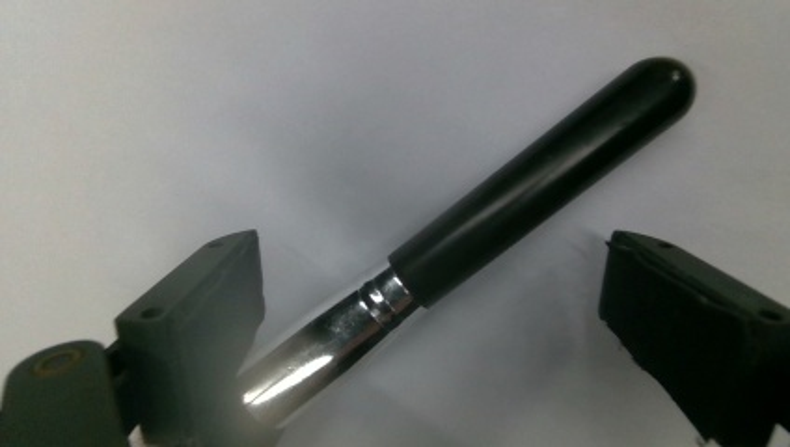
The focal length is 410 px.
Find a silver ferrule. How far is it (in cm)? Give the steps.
Pixel: (289, 377)
Endpoints: (250, 411), (399, 279)
Size in pixels = √((399 - 250)² + (411 - 279)²) = 199 px
Physical size ≈ 4.3 cm
Distance = focal length × physical size / size in pixels = 410 × 4.3 / 199 = 8.9 cm
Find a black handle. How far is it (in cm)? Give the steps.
Pixel: (643, 101)
Endpoints: (403, 283), (687, 68)
Size in pixels = √((687 - 403)² + (283 - 68)²) = 356 px
Physical size ≈ 7.9 cm
Distance = focal length × physical size / size in pixels = 410 × 7.9 / 356 = 9.1 cm
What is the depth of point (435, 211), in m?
0.111
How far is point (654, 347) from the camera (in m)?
0.074
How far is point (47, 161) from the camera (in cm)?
12.8
